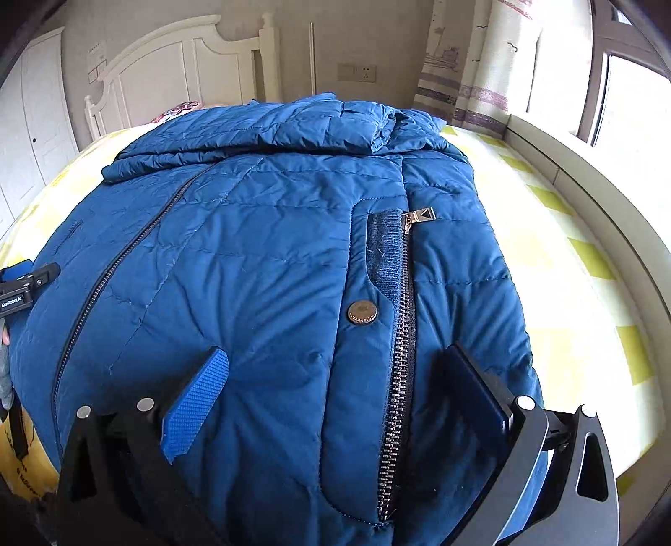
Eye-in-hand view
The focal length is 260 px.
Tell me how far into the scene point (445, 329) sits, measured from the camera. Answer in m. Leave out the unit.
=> 0.107
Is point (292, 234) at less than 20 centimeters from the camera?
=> yes
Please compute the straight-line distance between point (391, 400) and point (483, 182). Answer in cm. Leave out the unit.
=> 27.1
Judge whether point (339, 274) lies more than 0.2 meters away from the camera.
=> no
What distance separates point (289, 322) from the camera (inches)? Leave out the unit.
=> 4.3
